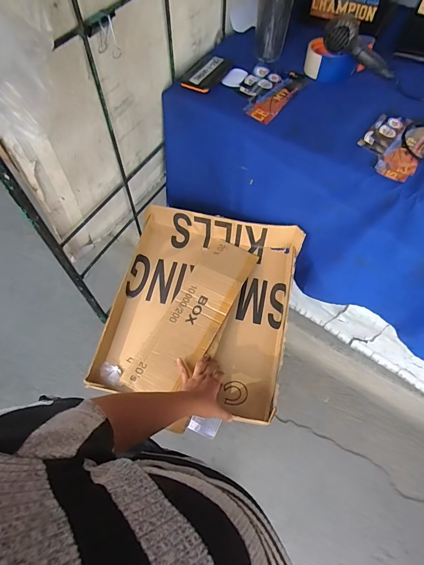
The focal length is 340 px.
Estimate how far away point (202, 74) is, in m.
0.74
